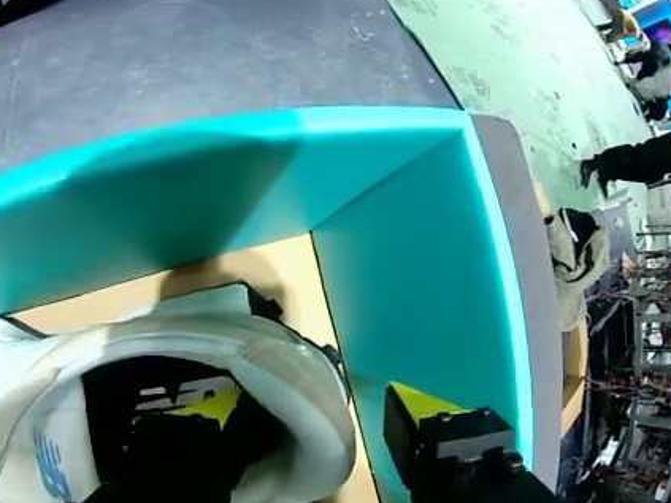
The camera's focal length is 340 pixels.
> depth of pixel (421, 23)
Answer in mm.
1406
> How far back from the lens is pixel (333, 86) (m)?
1.145
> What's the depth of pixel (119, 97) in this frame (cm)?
83.3
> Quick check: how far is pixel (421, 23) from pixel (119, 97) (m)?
1.437
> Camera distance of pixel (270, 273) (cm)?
19.5
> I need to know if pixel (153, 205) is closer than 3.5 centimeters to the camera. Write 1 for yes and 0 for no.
0
